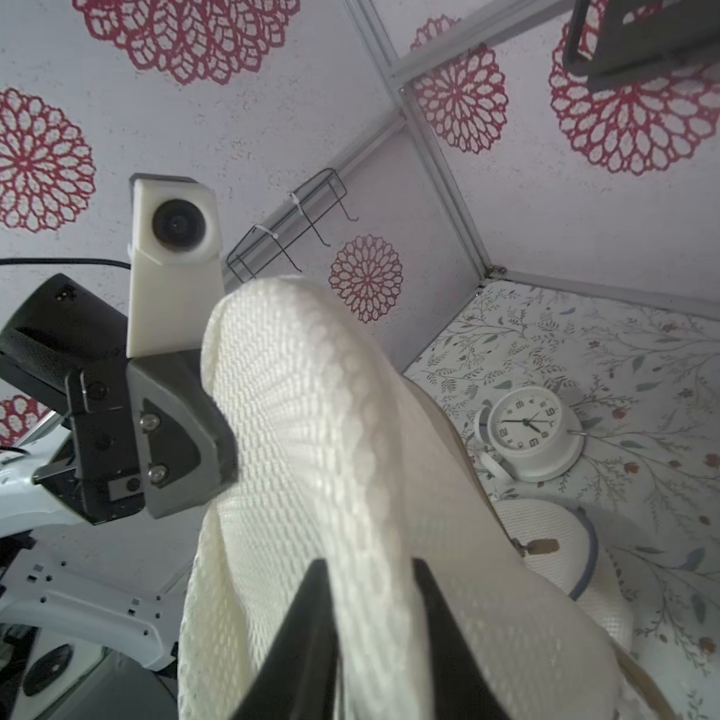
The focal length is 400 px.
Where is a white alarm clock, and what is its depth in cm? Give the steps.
Position in the image: (526, 424)
Edge pixels: (484, 442), (580, 426)
Apparent size = sqrt((580 - 484)^2 + (442 - 426)^2) = 97 px
Real size: about 12.1 cm
Distance = focal length * real size / apparent size = 400 * 12.1 / 97 = 49.9 cm
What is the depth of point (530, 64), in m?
0.551
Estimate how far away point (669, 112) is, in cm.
46.7
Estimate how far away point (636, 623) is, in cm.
37.7
